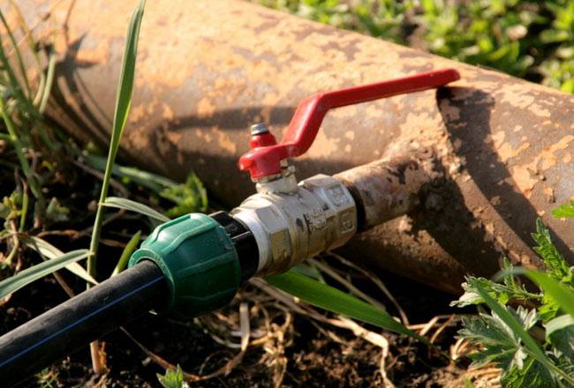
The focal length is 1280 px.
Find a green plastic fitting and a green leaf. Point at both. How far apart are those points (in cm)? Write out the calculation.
Green plastic fitting: pixel (193, 264), depth: about 58.0 cm
Green leaf: pixel (337, 301), depth: about 65.9 cm
Difference across the image: about 7.2 cm
Depth difference = 65.9 - 58.0 = 7.9 cm
Distance = sqrt(difference across the image^2 + depth difference^2) = sqrt(7.2^2 + 7.9^2) = 10.7 cm
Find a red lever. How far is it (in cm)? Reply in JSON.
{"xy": [317, 111], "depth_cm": 67.4}
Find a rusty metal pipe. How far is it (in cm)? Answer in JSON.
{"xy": [389, 185], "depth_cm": 67.2}
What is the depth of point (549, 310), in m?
0.585
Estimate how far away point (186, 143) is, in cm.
79.2
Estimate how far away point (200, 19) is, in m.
0.820
